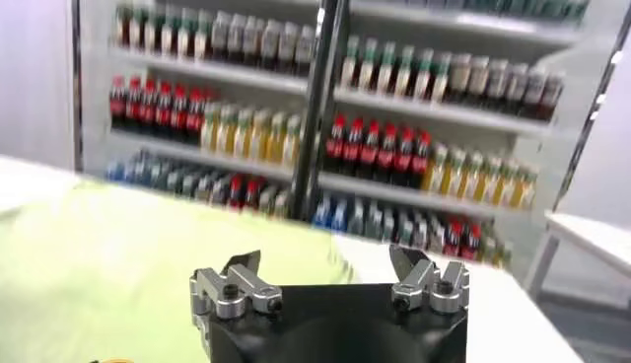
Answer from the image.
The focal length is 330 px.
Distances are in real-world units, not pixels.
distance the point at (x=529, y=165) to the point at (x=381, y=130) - 0.711 m
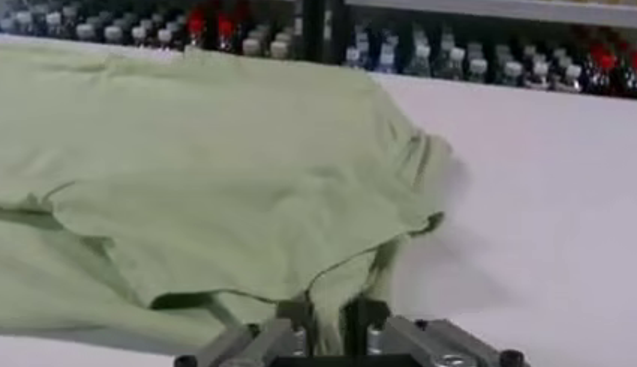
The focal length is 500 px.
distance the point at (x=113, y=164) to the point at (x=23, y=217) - 0.067 m
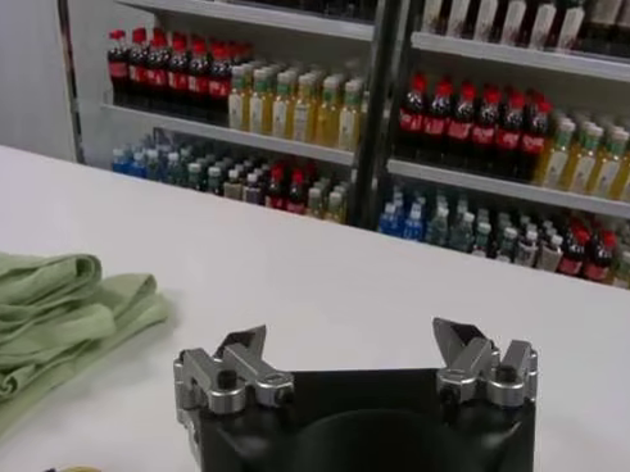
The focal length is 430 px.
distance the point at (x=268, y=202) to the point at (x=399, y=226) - 0.446 m
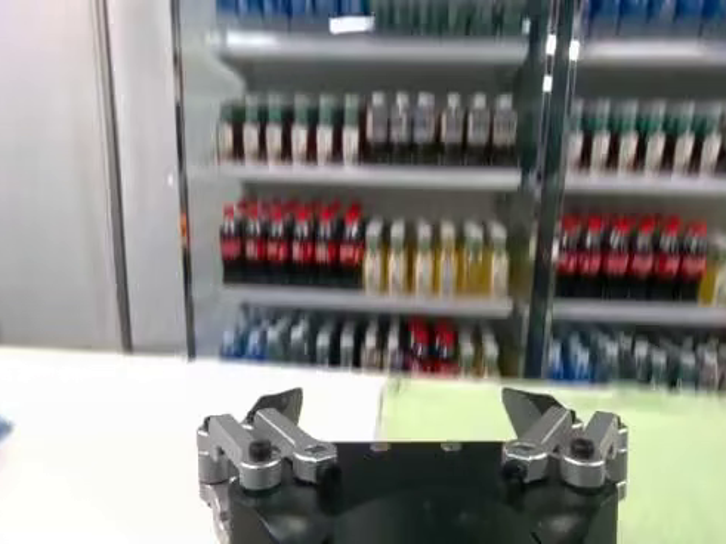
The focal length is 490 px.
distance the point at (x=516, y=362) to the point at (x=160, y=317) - 1.603 m
